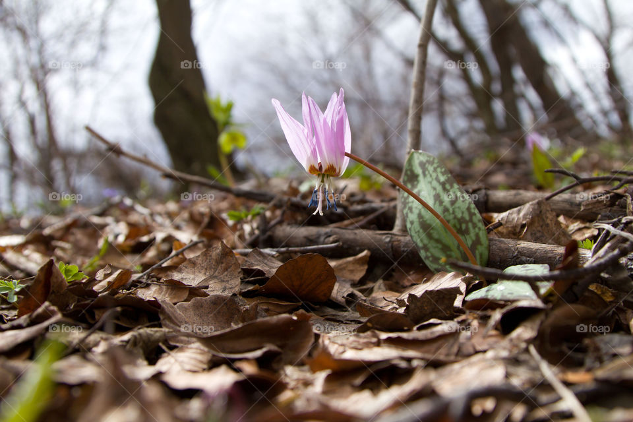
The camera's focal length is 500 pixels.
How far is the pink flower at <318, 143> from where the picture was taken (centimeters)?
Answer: Roughly 24.1 cm.
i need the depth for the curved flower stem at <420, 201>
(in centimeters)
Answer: 24.4 cm, roughly.
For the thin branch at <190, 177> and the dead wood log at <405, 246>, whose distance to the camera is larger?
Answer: The thin branch, by depth.
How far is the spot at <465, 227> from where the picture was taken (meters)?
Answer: Roughly 0.271 m.
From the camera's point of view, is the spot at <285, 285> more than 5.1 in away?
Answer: Yes
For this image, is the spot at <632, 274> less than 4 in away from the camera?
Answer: No
